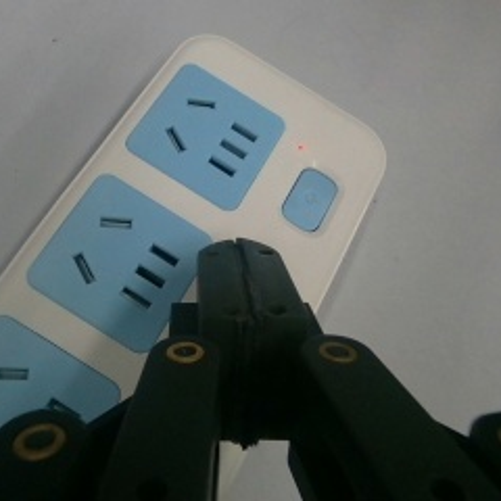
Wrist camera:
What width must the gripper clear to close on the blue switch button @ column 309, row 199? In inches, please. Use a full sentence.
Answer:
The span of the blue switch button @ column 309, row 199 from edge to edge is 0.4 inches.
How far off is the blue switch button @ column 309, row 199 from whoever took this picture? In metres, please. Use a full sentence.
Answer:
The blue switch button @ column 309, row 199 has a depth from the camera of 0.121 metres.
